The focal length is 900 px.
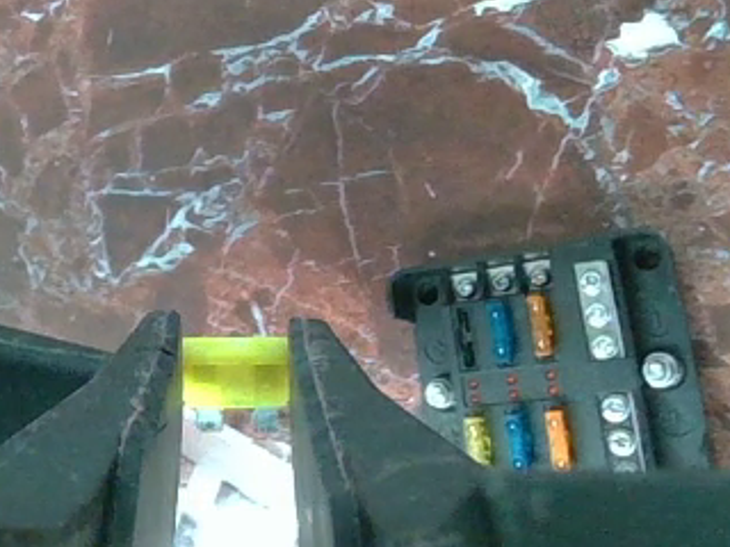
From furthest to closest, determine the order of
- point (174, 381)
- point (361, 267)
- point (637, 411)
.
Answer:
point (361, 267) > point (637, 411) > point (174, 381)

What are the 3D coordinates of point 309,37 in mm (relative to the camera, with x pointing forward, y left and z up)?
(358, 23, 95)

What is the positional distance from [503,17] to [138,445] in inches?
10.54

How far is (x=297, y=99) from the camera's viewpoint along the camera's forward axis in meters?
0.36

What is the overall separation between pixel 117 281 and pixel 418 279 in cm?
15.1

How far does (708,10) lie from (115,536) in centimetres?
27.7

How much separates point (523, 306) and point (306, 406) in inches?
7.07

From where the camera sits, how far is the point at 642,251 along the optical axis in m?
0.29

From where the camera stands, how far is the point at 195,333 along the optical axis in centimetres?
37.1

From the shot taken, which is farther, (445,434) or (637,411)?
(445,434)

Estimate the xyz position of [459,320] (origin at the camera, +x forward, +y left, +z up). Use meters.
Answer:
(0.300, -0.030, -0.015)

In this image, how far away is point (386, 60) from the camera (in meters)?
0.34

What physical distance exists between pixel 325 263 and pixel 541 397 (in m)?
0.10

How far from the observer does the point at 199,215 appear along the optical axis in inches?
14.70

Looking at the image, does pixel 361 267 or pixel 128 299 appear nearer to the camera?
pixel 361 267

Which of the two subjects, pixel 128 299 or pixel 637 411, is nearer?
pixel 637 411

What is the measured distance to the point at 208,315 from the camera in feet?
1.21

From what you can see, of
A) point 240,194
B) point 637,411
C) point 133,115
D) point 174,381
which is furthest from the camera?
point 133,115

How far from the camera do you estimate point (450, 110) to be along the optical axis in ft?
1.09

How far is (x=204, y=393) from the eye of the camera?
149mm

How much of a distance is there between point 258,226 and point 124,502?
279mm

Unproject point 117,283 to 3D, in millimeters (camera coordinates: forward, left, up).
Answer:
(389, 110, -5)

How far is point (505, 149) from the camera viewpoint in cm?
32.3
